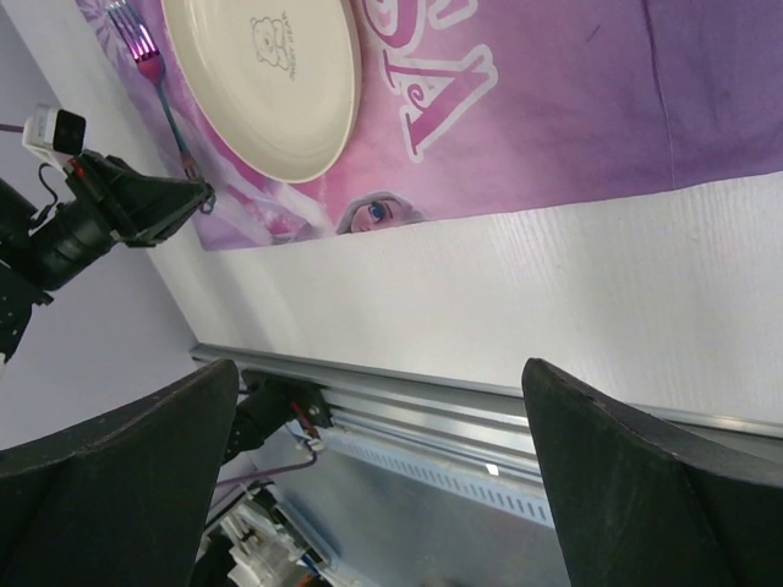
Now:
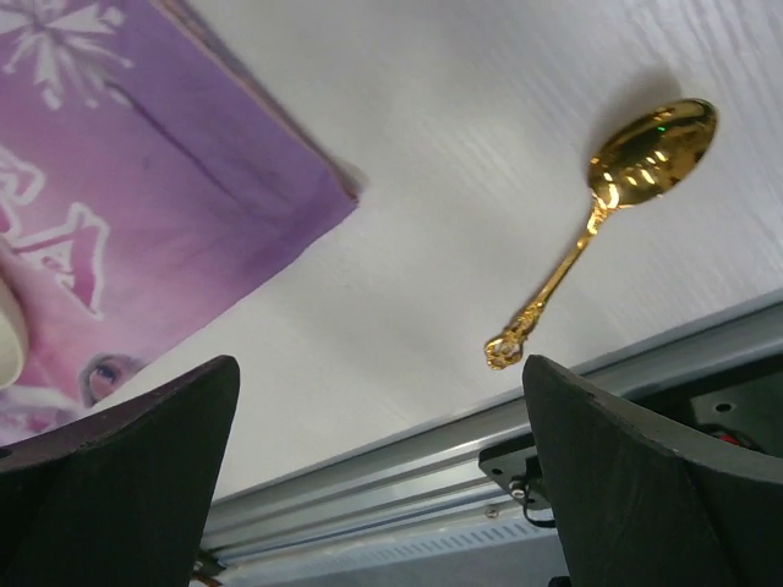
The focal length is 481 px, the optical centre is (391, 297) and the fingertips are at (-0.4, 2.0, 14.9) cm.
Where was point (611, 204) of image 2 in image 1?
out of view
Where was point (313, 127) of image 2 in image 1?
out of view
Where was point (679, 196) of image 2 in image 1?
out of view
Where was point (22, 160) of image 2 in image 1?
out of view
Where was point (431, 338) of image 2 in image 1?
[740, 331]
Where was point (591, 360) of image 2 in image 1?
out of view
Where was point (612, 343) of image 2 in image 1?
out of view
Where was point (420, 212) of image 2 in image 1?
out of view
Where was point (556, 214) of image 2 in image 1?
out of view
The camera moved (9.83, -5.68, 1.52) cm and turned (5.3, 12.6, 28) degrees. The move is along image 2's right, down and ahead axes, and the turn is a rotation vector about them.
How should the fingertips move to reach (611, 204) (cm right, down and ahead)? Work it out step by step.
Match in image 1: out of view, so can't triangulate
Estimated depth ≈ 19.3 cm
Right of the camera = (x - centre x) × depth / focal length = (611 - 391) × 19.3 / 481 = 8.8 cm
Down from the camera = (y - centre y) × depth / focal length = (204 - 297) × 19.3 / 481 = -3.7 cm
Offset = (right, down, depth) - fingertips = (8.8, -3.7, 19.3) - (-0.4, 2.0, 14.9) = (9.2, -5.7, 4.4) cm
Would closing now pinch that exact spot? no
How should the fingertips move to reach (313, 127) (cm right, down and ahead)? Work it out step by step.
Match in image 1: out of view, so can't triangulate
Estimated depth ≈ 20.3 cm
Right of the camera = (x - centre x) × depth / focal length = (313 - 391) × 20.3 / 481 = -3.3 cm
Down from the camera = (y - centre y) × depth / focal length = (127 - 297) × 20.3 / 481 = -7.2 cm
Offset = (right, down, depth) - fingertips = (-3.3, -7.2, 20.3) - (-0.4, 2.0, 14.9) = (-2.9, -9.2, 5.4) cm
Would closing now pinch that exact spot? no
